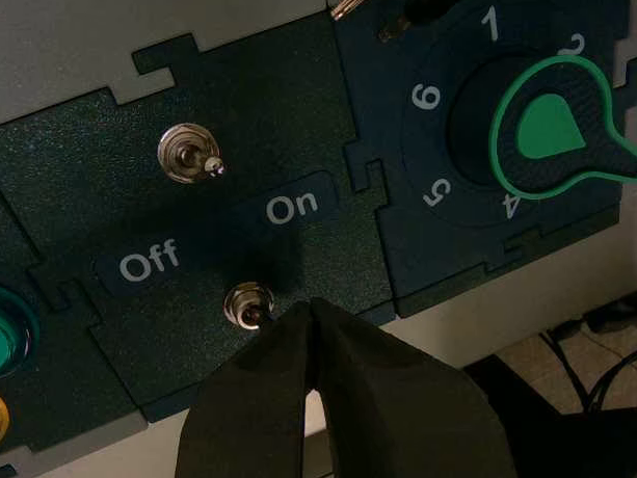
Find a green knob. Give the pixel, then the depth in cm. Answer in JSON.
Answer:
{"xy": [558, 129], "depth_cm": 13.7}

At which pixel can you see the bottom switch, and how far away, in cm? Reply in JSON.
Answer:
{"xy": [248, 306], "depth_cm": 14.5}

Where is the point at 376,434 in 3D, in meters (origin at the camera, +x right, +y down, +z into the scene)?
(0.009, 0.033, 0.075)

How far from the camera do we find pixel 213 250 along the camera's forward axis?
138 mm

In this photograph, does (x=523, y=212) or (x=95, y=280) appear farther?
(x=523, y=212)

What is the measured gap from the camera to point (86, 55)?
4.22 inches

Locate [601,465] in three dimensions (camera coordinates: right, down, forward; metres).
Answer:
(0.166, 0.134, 0.278)

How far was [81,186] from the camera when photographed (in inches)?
4.65

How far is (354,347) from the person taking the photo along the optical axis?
0.328 ft

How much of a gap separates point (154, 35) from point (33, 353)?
100 mm

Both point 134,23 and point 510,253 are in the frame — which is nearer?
point 134,23

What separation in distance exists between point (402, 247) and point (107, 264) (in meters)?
0.097

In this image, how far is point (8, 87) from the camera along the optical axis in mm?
104

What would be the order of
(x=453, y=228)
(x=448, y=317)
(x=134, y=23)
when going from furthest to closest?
1. (x=448, y=317)
2. (x=453, y=228)
3. (x=134, y=23)

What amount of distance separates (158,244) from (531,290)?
0.266 meters

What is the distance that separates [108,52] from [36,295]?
7.2cm

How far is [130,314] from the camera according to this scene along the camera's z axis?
0.448 ft

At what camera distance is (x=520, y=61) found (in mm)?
136

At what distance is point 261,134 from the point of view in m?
0.130
